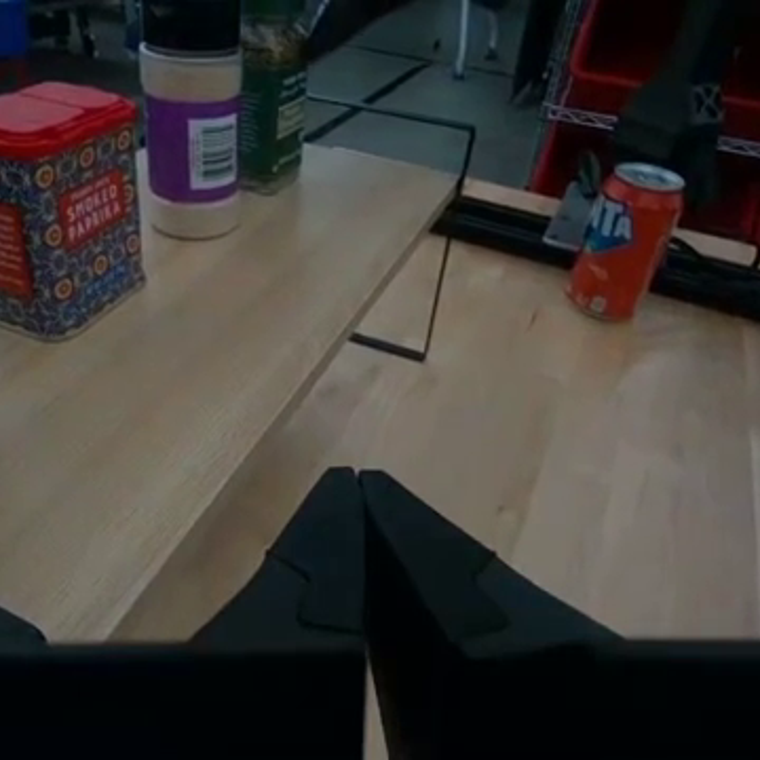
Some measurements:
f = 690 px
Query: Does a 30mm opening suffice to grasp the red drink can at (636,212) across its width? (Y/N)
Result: N
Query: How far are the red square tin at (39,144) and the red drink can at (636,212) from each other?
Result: roughly 483mm
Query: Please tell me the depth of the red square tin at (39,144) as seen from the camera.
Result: roughly 228mm
